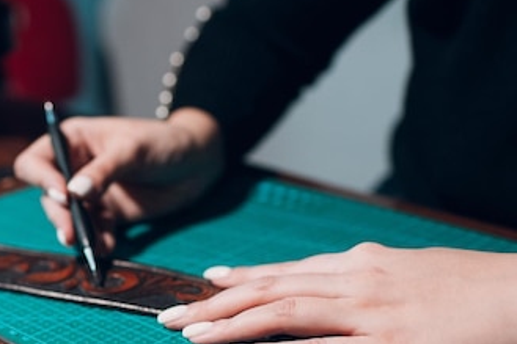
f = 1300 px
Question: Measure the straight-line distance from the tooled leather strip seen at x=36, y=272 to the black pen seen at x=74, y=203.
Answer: 47 millimetres

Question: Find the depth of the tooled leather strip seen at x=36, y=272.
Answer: 620 millimetres

